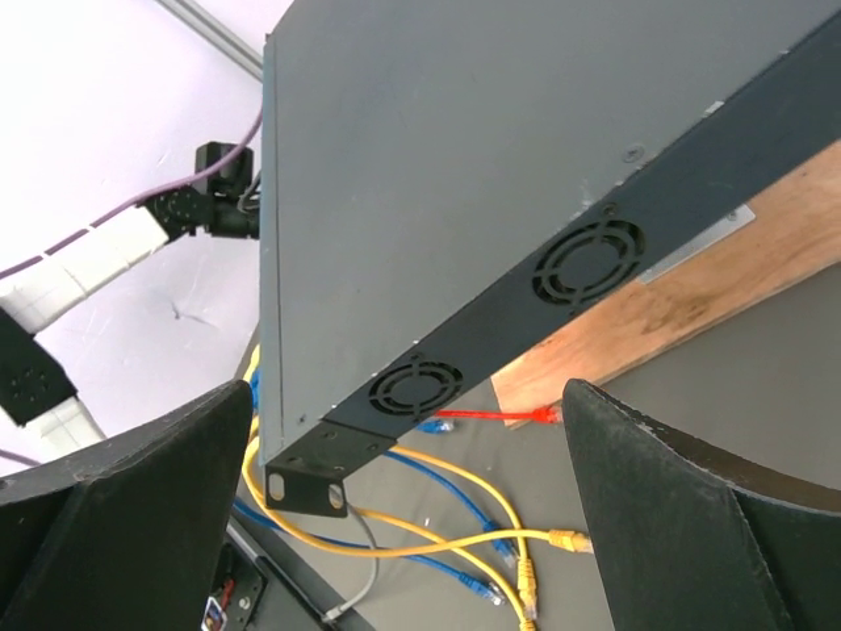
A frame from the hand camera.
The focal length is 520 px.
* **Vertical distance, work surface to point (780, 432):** 0.000 metres
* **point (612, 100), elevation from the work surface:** 0.312 metres
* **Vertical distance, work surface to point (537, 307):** 0.285 metres
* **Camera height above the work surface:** 0.424 metres
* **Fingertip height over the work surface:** 0.322 metres
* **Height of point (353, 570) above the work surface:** 0.000 metres
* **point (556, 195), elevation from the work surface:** 0.310 metres
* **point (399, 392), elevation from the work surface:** 0.289 metres
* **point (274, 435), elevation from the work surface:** 0.301 metres
